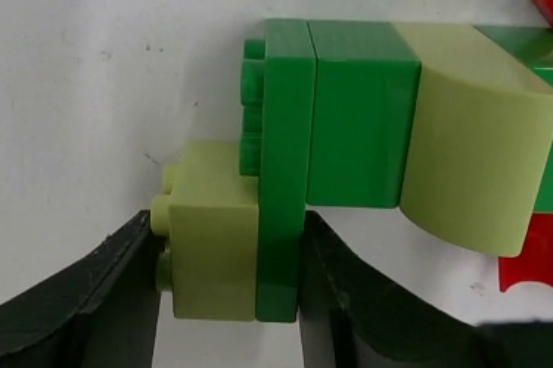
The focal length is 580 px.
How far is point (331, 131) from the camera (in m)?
0.113
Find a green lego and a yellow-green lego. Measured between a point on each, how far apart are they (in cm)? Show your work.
Green lego: pixel (279, 66), depth: about 10.8 cm
Yellow-green lego: pixel (207, 206), depth: about 12.0 cm
Difference across the image: about 3.1 cm
Depth difference = 12.0 - 10.8 = 1.2 cm
Distance = sqrt(difference across the image^2 + depth difference^2) = sqrt(3.1^2 + 1.2^2) = 3.3 cm
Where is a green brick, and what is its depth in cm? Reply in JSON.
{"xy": [367, 69], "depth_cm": 10.7}
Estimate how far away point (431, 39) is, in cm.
12.0
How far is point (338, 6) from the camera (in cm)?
13.1
